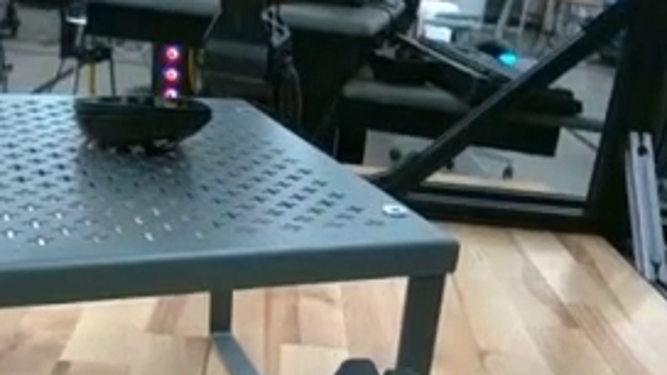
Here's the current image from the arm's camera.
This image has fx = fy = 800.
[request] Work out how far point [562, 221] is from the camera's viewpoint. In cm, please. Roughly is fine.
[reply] 89
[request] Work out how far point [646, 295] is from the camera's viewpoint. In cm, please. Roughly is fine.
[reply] 67
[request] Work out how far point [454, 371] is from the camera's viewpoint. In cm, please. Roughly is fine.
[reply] 51
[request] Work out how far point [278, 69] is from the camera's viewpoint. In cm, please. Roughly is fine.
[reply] 76
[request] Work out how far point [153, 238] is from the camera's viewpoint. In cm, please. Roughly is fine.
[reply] 26
